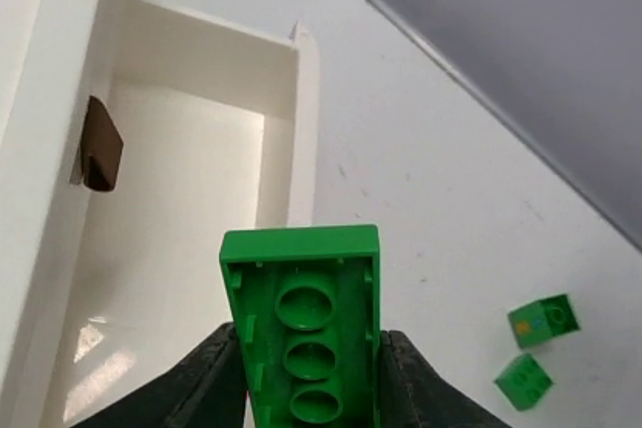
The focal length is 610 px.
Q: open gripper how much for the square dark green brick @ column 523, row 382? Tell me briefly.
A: Approximately 3.6 cm.
